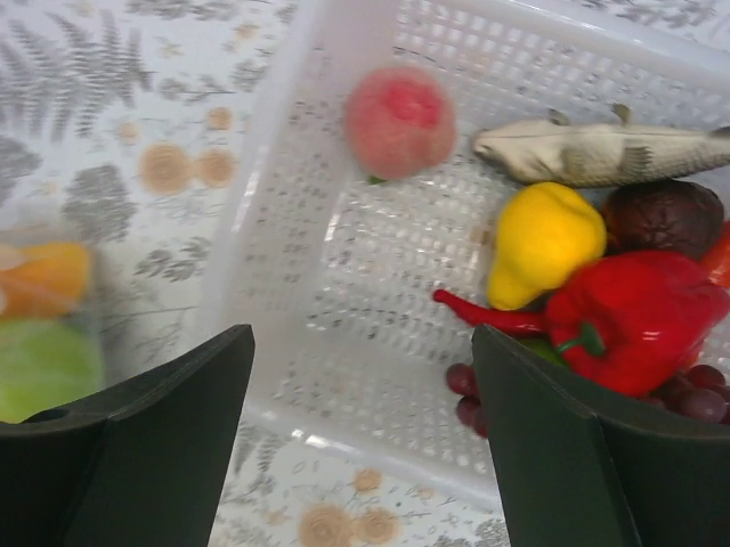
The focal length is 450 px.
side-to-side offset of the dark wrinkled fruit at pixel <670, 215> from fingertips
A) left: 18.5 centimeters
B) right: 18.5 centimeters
B) right: 18.5 centimeters
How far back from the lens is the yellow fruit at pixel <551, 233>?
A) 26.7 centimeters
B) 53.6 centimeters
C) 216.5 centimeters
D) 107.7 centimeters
A) 26.7 centimeters
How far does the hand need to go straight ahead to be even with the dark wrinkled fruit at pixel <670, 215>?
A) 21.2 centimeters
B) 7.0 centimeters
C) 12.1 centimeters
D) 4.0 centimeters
C) 12.1 centimeters
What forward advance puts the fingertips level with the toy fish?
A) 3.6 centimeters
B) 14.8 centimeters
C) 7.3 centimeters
B) 14.8 centimeters
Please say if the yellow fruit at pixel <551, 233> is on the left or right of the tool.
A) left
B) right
B) right
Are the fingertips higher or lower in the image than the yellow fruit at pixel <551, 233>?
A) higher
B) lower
B) lower
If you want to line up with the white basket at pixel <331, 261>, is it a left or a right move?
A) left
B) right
A) left
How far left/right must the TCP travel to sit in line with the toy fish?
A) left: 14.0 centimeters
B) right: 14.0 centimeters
B) right: 14.0 centimeters
